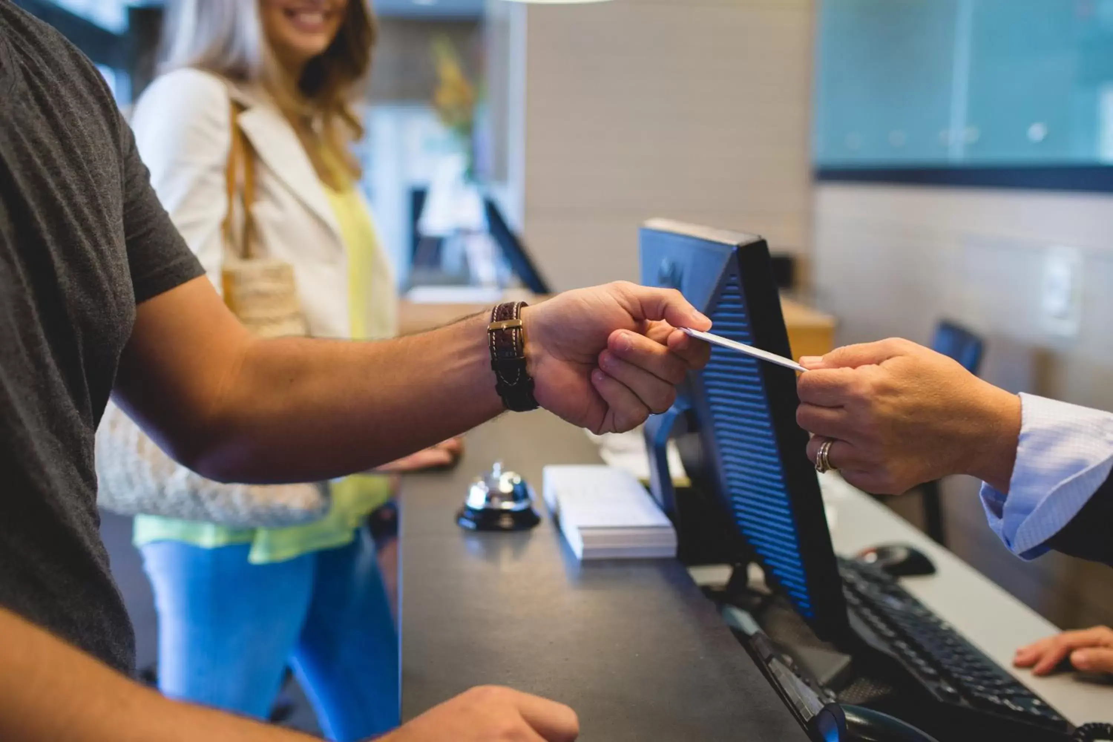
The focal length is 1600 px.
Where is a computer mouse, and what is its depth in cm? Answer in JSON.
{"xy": [898, 560], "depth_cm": 179.9}
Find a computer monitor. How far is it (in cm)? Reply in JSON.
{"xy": [745, 416], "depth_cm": 137.6}
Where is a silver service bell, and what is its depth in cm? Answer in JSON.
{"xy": [499, 503], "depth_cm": 165.0}
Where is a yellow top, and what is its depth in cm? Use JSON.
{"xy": [351, 487], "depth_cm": 192.3}
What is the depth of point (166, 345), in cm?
142.6
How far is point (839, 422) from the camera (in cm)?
126.2
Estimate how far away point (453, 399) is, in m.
1.469
